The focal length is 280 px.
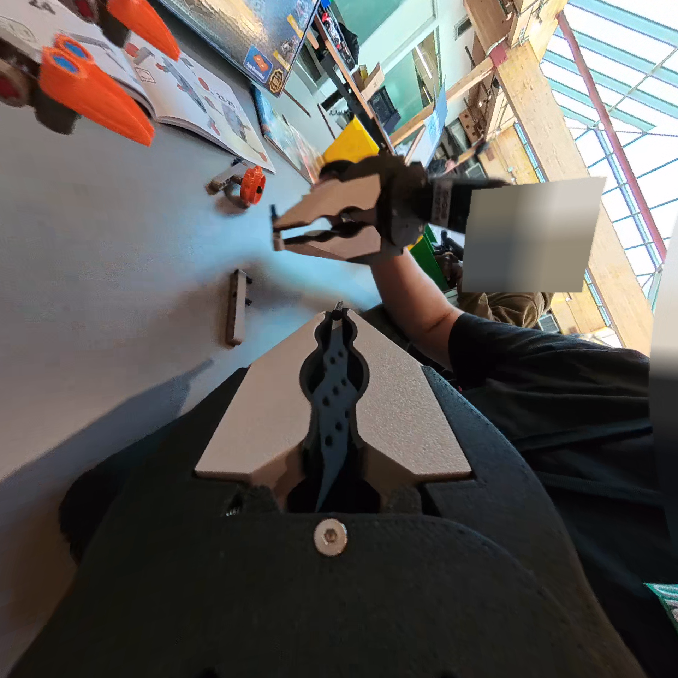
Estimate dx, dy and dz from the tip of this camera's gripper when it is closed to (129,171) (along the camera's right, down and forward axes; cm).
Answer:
(-14.3, -10.0, 4.2)

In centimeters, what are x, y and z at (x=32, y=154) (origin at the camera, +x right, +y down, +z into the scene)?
(-16.0, -9.6, 14.8)

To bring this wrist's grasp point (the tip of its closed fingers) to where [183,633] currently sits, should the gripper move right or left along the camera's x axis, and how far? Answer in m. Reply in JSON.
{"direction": "left", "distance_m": 0.021}

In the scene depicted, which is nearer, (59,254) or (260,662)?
(260,662)

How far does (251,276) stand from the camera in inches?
10.20

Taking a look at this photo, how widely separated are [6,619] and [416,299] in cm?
45.8

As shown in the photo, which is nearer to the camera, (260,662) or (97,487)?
(260,662)

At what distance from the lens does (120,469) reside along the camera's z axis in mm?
115

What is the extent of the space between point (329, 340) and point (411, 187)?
0.674 ft

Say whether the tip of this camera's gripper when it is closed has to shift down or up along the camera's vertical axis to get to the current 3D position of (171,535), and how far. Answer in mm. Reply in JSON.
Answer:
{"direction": "down", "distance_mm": 52}

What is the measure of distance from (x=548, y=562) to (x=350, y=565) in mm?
35

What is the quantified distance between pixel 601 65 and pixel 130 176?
8.232 meters

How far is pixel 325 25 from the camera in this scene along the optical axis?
2112 mm

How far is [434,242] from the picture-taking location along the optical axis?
1333mm

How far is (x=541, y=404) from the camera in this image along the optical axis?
338 mm

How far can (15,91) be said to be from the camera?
0.066 m

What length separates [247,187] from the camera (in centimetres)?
27.6

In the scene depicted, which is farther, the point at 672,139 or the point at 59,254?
the point at 672,139

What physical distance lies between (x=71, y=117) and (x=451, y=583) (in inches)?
5.22

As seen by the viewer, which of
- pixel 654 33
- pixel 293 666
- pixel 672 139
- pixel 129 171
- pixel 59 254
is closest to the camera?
pixel 293 666

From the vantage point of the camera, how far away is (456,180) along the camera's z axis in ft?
0.797

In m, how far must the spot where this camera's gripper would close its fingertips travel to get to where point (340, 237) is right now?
0.114

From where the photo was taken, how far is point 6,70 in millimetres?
64

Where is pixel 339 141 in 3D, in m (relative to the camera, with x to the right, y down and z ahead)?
(0.001, -0.447, 0.644)

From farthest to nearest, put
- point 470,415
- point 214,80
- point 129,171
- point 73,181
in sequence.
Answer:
point 214,80, point 129,171, point 73,181, point 470,415

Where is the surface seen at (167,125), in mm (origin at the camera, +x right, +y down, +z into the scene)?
(-149, -186, 248)

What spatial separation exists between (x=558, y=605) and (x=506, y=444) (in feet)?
0.100
